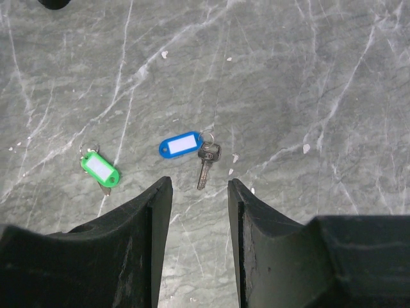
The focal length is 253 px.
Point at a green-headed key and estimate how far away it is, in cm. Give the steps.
Location: (101, 169)
Endpoints: (93, 177), (107, 161)
Apparent size = √((107 - 93)² + (177 - 161)²) = 21 px
Actual size ≈ 2.4 cm
Depth = focal length × actual size / apparent size = 253 × 2.4 / 21 = 28.9 cm
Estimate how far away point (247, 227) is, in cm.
7.8
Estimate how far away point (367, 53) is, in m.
0.286
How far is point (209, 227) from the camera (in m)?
0.266
